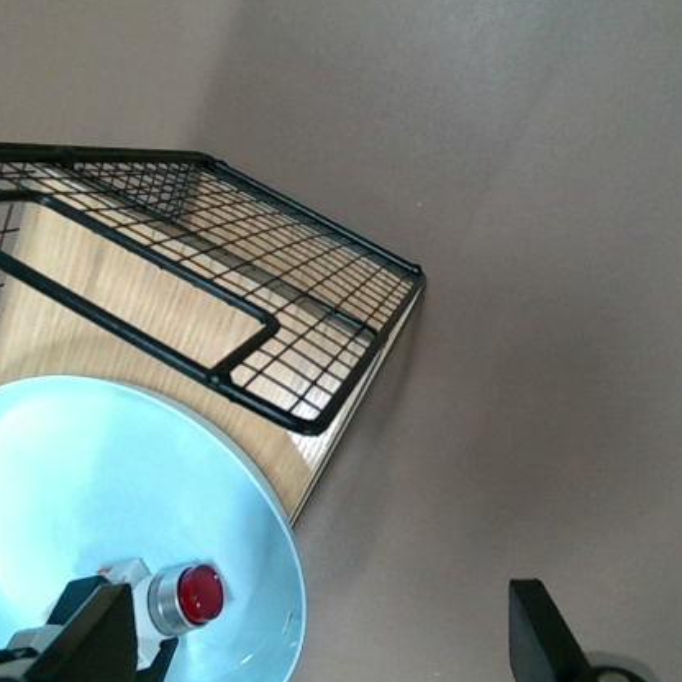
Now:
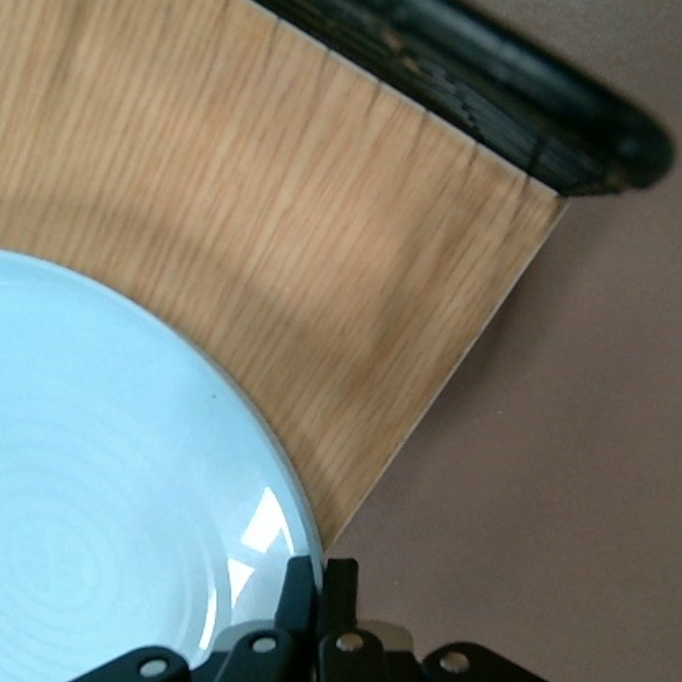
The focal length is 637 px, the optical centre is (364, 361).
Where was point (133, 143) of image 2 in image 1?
[136, 324]
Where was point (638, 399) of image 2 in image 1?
[507, 413]
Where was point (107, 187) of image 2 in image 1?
[123, 348]
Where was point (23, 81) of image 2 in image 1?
hidden
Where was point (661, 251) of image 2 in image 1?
[509, 309]
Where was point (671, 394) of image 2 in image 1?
[529, 407]
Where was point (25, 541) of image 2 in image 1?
[90, 556]
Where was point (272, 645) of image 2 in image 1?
on the gripper
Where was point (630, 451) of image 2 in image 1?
[507, 450]
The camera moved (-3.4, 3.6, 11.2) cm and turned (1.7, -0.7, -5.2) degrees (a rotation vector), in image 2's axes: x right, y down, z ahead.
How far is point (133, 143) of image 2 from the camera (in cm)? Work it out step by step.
Match in image 1: (136, 324)
Lens distortion: small
With the camera's turn undone = (136, 324) rotated by (-1.7, 0.7, 5.2) degrees = (149, 323)
Disparity in y = 323 - 143 = 180 px
Pixels from centre = 323 - 361 = -38 px
Depth = (focal length * move down - pixels from centre * move ahead) / disparity = (637 * 3.6 - (-38) * 11.2) / 180 = (2293.2 - (-425.6)) / 180 = 2718.8 / 180 = 15.1 cm
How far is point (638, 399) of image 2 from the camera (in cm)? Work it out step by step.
Match in image 1: (507, 413)
Lens distortion: small
With the camera's turn undone = (507, 413) rotated by (-1.7, 0.7, 5.2) degrees = (509, 445)
Disparity in x = 509 - 638 = -129 px
Pixels from centre = 509 - 364 = 145 px
Depth = (focal length * move right - pixels from centre * move ahead) / disparity = (637 * (-3.4) - 145 * 11.2) / (-129) = (-2165.8 - 1624) / (-129) = -3789.8 / (-129) = 29.4 cm
